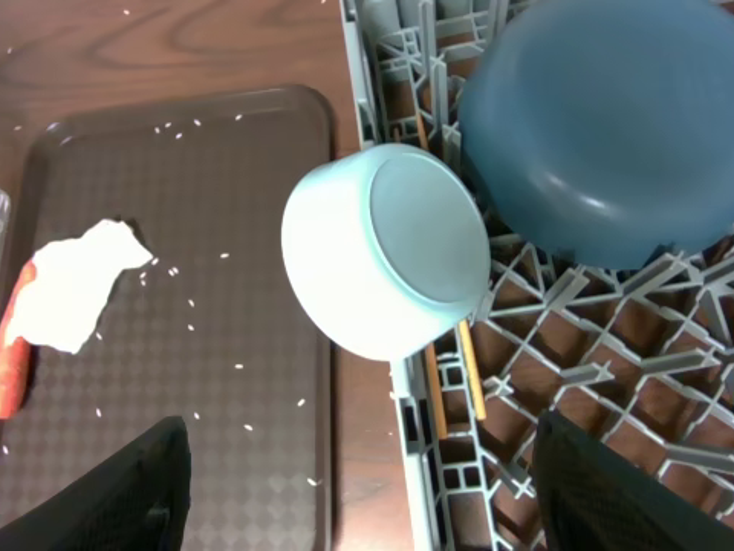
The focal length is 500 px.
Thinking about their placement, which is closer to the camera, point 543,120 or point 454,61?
point 543,120

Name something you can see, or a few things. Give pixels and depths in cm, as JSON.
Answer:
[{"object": "serving tray", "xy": [228, 306], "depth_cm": 40.3}, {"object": "pale bluish-white bowl", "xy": [389, 251], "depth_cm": 22.6}, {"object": "dark-blue bowl", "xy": [624, 124], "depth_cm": 28.2}, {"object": "napkin", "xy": [75, 283], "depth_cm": 43.0}]

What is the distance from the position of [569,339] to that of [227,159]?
0.318 metres

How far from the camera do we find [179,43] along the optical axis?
0.489m

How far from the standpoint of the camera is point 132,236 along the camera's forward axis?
0.435 metres

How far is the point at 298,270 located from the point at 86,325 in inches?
10.87

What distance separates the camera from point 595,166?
10.98 inches

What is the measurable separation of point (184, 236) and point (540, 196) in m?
0.294

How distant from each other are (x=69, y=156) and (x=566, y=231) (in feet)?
1.478

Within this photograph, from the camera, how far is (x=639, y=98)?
0.936ft

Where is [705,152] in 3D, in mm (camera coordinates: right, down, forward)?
(190, -69, 278)

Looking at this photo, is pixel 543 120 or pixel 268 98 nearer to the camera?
pixel 543 120

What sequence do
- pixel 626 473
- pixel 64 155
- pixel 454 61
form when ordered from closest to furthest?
pixel 626 473 < pixel 454 61 < pixel 64 155

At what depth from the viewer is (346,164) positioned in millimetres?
246

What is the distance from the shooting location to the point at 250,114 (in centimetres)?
44.9

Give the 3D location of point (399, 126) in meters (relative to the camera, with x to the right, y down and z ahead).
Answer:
(0.027, -0.123, 0.410)

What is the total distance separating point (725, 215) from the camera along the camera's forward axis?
28.5cm

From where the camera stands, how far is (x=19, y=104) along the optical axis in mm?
503
